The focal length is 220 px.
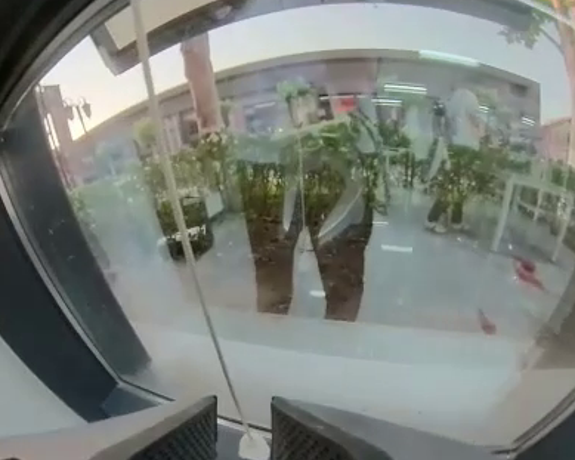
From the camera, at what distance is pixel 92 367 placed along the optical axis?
11.75 inches

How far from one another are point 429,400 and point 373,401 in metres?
0.139

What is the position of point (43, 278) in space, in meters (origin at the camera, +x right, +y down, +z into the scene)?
(-0.423, 0.057, 0.246)

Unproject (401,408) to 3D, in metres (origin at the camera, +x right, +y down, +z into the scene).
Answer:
(0.277, 0.376, 0.381)

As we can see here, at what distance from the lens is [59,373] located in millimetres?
229

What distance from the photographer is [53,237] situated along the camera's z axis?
27.2 cm

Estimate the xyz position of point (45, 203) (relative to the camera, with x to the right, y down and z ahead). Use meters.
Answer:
(-0.407, -0.077, 0.260)

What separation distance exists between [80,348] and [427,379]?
80.8 cm

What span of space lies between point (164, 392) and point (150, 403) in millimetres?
40

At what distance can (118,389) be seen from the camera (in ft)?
1.084

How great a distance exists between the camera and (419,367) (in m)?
0.475

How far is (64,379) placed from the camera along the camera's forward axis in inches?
9.17

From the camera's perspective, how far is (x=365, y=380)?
45.9cm

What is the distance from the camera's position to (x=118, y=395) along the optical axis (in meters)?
0.318

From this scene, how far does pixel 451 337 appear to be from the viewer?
1.724ft
